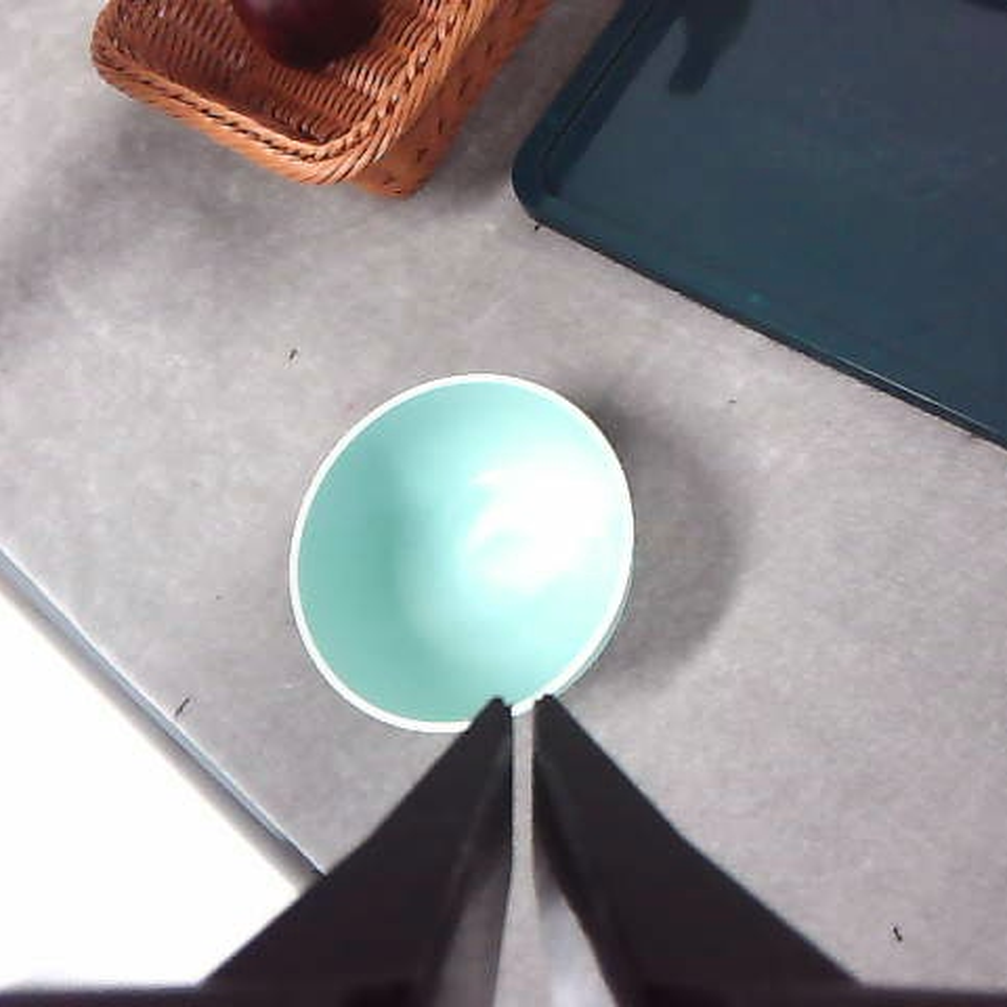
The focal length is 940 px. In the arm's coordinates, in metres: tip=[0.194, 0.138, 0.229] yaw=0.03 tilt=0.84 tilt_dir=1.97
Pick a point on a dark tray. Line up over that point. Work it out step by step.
Dark tray: at (877, 198)
Going straight down, the gripper lands at: (754, 830)
Gap right in the image ≈ 0.066 m
Gap up in the image ≈ 0.219 m
Image right, in the arm's axes = (cos(yaw), sin(yaw)) = (cos(0.03), sin(0.03)) = (1.000, 0.030)
Image up, in the arm's axes = (-sin(yaw), cos(yaw)) = (-0.030, 1.000)
Move = gap right × image right + gap up × image up = 0.066 × (1.000, 0.030) + 0.219 × (-0.030, 1.000) = (0.059, 0.221) m
Target = tip + move = (0.194, 0.138) + (0.059, 0.221) = (0.253, 0.359) m
Distance to move = √(0.059² + 0.221²) = 0.229 m
Lined up to begin with (within 0.02 m)? 0.229 ≥ 0.02, so no
